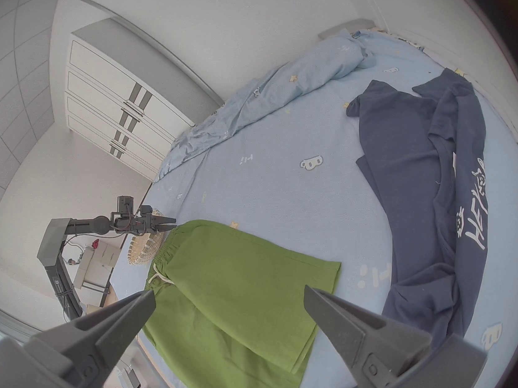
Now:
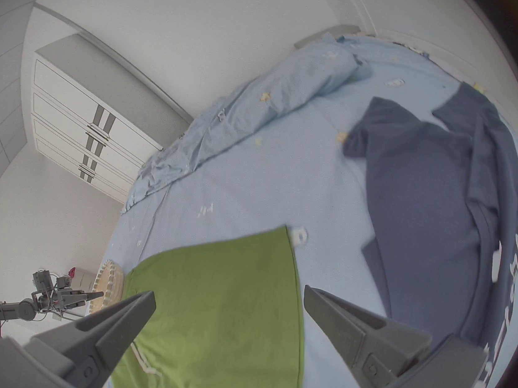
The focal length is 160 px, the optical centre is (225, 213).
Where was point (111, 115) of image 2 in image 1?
[147, 92]
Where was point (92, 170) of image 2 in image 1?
[123, 145]
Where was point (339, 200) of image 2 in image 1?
[342, 139]
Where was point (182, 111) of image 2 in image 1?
[213, 93]
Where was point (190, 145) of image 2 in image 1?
[228, 116]
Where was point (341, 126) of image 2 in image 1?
[347, 99]
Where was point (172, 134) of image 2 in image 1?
[203, 113]
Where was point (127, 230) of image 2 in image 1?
[163, 192]
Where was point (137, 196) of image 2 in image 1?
[173, 164]
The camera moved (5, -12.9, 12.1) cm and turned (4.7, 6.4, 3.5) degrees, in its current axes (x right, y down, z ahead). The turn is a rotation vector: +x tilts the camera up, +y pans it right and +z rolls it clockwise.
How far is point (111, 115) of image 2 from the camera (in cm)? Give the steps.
Same point in image 1: (147, 92)
Lens distortion: too large to triangulate
Depth: about 96.3 cm
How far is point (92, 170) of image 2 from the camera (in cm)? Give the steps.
Same point in image 1: (123, 145)
Lens distortion: too large to triangulate
Depth: about 160.0 cm
